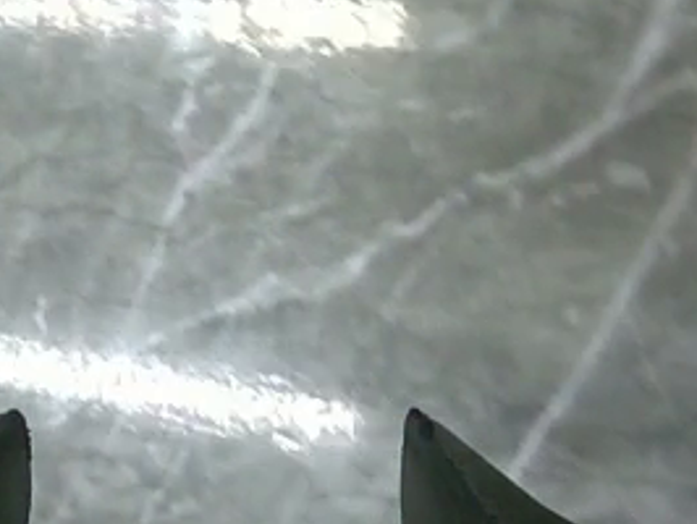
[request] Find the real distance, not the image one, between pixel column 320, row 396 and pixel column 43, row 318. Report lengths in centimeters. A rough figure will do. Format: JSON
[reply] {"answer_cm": 8}
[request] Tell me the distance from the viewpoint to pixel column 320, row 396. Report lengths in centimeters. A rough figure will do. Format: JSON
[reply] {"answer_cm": 26}
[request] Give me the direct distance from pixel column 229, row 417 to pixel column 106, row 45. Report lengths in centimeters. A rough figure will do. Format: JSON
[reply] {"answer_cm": 10}
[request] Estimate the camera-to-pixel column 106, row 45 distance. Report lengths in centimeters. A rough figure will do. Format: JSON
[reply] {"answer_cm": 26}
